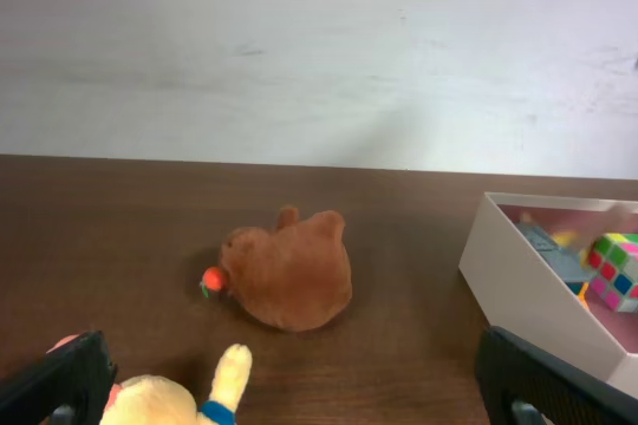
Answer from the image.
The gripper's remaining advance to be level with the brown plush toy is 7 in.
